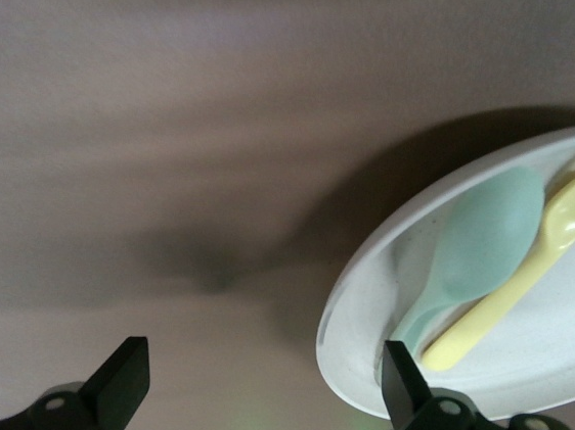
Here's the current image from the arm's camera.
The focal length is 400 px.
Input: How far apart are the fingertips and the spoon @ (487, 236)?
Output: Roughly 10.0 centimetres
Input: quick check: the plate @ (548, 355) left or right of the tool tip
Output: Right
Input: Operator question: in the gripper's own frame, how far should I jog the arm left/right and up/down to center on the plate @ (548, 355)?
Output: 16.2 centimetres to the right, 2.8 centimetres down
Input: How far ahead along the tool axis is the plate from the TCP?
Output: Roughly 6.5 centimetres
